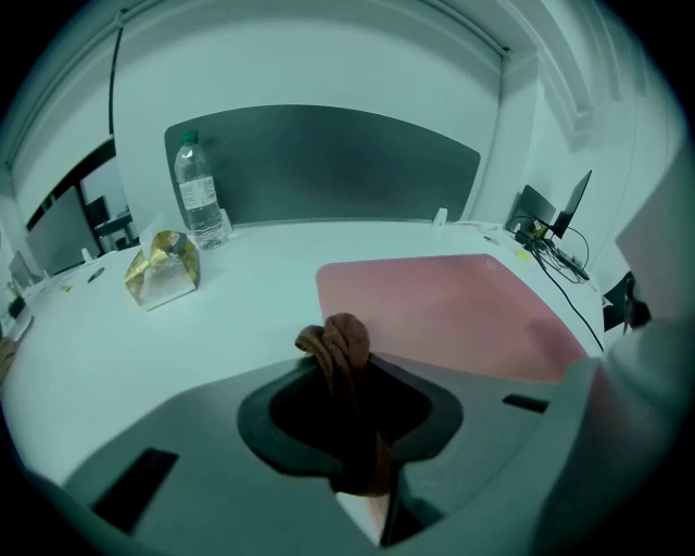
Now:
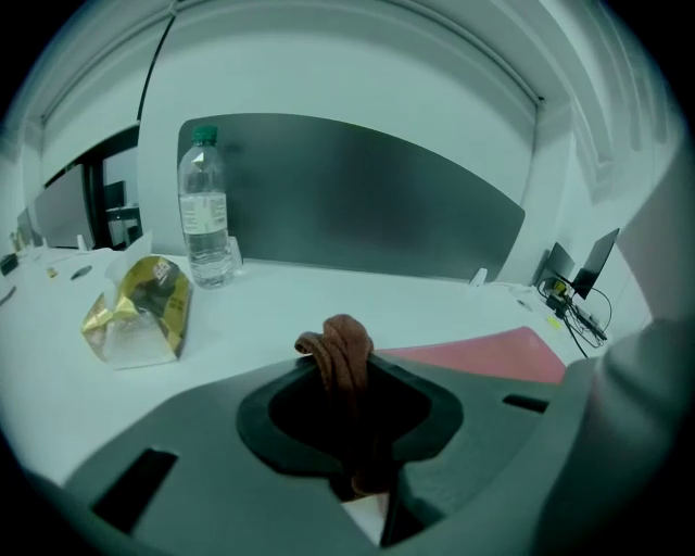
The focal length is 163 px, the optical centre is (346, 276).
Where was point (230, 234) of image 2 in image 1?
[220, 206]
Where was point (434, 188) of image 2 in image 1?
[378, 142]
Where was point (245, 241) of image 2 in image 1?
[232, 211]
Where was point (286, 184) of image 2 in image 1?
[256, 160]
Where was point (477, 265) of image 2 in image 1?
[436, 206]
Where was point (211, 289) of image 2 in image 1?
[212, 249]
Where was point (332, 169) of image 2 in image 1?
[289, 142]
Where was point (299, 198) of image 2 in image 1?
[268, 169]
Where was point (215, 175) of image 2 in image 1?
[202, 164]
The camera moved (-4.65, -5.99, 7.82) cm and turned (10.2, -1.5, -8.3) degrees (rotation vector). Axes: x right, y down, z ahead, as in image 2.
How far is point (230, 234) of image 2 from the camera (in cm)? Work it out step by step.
In image 1: (220, 206)
Lens distortion: too large to triangulate
Estimated depth ≈ 24.0 cm
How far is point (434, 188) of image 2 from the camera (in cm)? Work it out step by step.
In image 1: (378, 142)
Lens distortion: too large to triangulate
Estimated depth ≈ 25.2 cm
